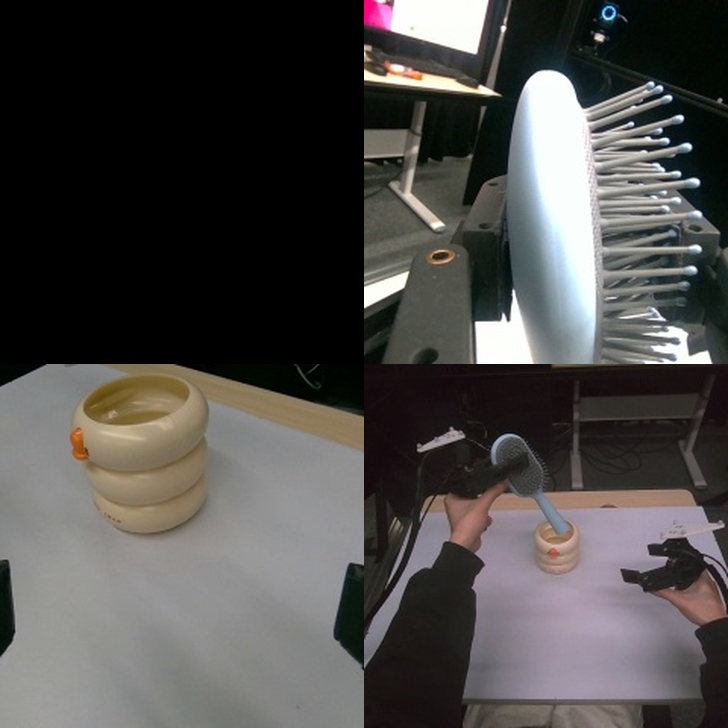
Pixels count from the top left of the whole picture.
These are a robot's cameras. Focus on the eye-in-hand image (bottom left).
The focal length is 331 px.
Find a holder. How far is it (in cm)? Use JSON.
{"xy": [141, 451], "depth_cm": 21.8}
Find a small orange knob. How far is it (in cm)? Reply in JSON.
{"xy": [78, 444], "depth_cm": 22.8}
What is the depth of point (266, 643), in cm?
20.9
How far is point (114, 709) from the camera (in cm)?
19.7
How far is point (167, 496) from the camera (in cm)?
24.9
